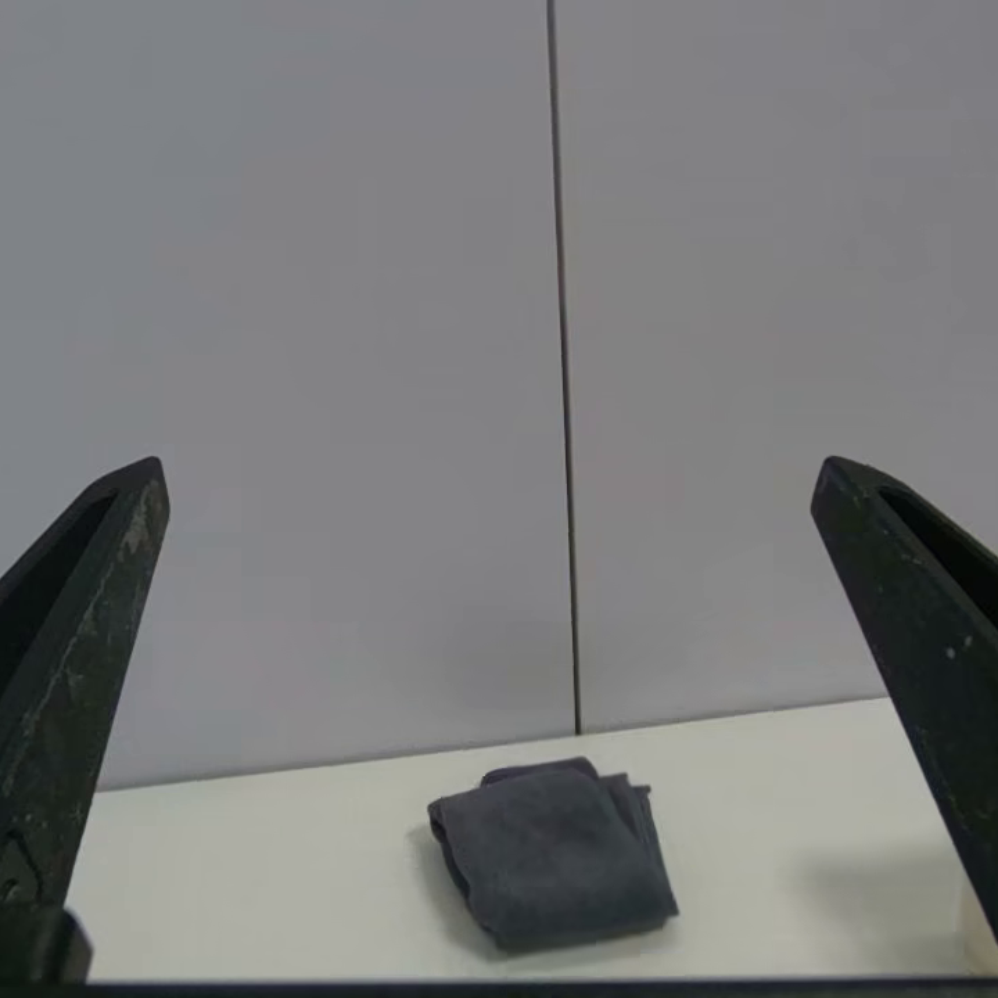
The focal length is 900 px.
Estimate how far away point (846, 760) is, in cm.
56.0
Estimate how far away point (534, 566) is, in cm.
57.1
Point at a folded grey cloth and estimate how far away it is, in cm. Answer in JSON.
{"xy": [553, 848], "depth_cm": 46.2}
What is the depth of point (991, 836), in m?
0.086
